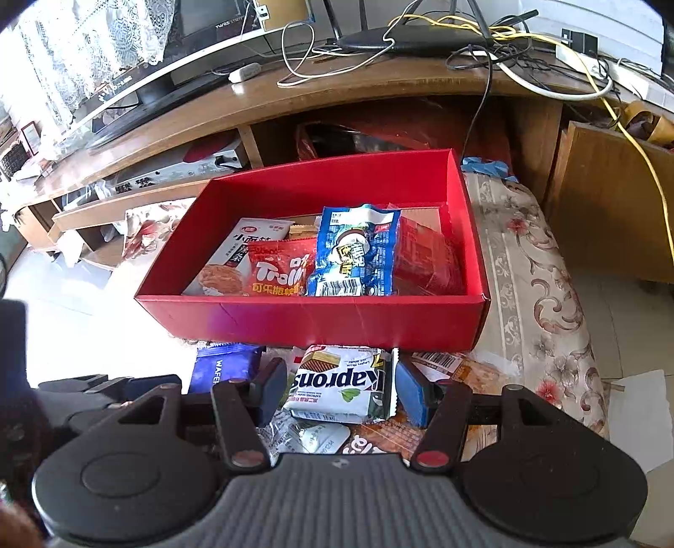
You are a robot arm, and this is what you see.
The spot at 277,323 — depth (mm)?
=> 224 mm
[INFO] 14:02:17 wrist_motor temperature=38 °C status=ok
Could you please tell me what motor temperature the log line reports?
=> 38 °C
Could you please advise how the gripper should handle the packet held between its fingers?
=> Hold it with a gentle, steady grip so the soft wrapper doesn't tear and the contents aren't crushed.
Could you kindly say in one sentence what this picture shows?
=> The picture shows a black gripper among packaged snacks in front of an open red box, with a cluttered wooden desk behind.
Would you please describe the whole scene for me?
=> A black gripper is in the foreground, with a white and green snack packet between its fingers and other packets nearby. Just beyond it, an open red box holding several packaged snacks sits on a surface covered with patterned fabric. Behind that is a wooden desk with a monitor and many tangled cables.
